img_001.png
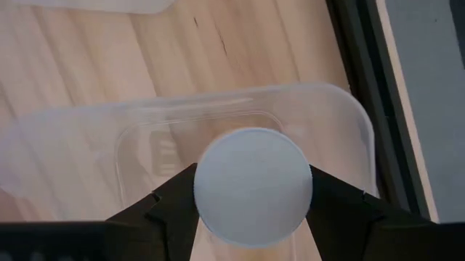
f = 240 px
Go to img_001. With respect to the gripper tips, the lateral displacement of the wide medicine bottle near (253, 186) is 0.2cm to the left.
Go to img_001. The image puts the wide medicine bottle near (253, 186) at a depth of 8.8cm.
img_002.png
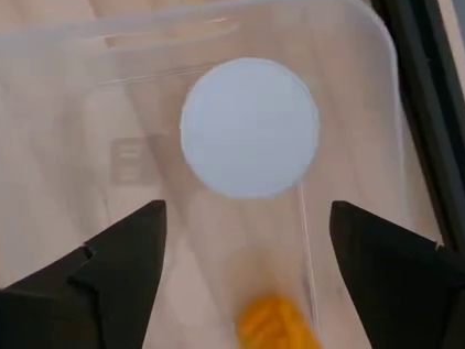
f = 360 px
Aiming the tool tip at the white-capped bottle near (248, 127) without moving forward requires 0.1cm to the left and 2.2cm up.
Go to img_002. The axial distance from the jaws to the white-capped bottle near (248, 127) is 1.7cm.
